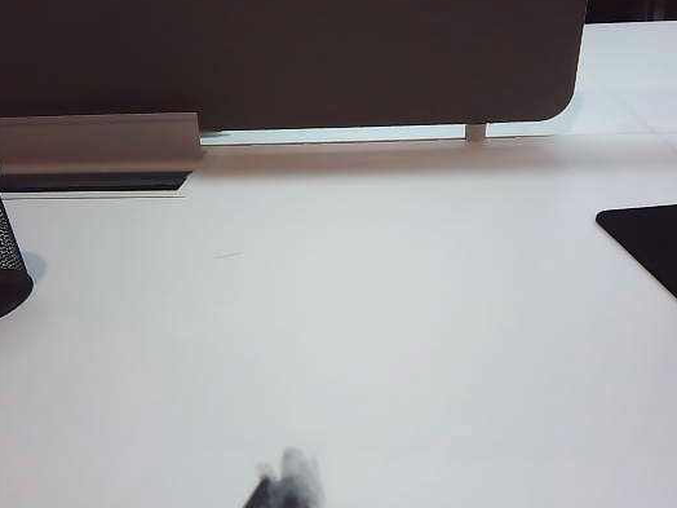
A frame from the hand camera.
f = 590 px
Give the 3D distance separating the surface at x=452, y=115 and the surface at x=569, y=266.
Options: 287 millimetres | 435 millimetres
287 millimetres
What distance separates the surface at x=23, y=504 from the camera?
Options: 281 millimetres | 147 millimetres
281 millimetres
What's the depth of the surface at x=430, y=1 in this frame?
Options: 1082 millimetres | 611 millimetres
611 millimetres
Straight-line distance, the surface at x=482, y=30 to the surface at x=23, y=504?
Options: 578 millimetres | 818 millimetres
578 millimetres
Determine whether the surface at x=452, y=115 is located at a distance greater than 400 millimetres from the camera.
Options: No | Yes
Yes
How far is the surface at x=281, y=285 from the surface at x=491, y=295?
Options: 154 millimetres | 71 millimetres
154 millimetres
